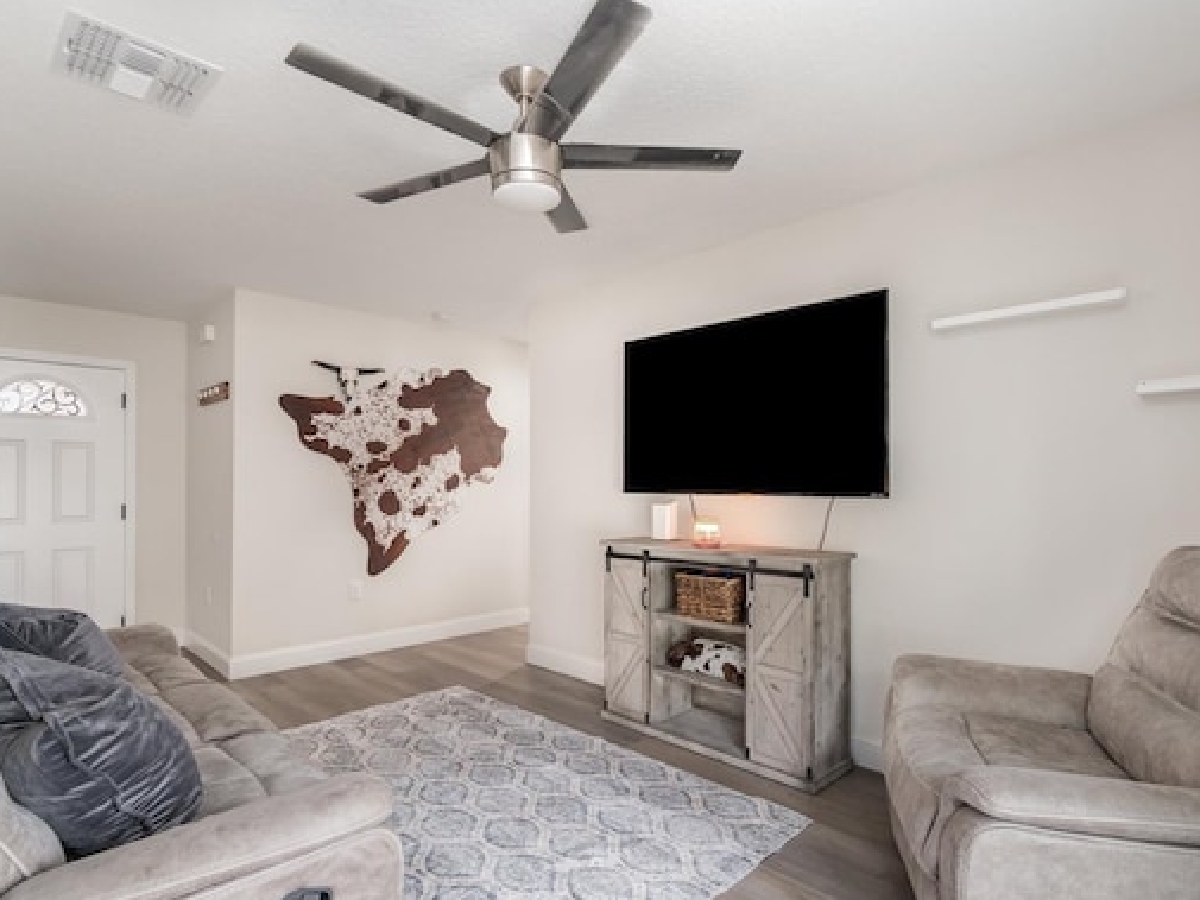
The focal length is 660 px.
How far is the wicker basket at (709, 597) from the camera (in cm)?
299.6
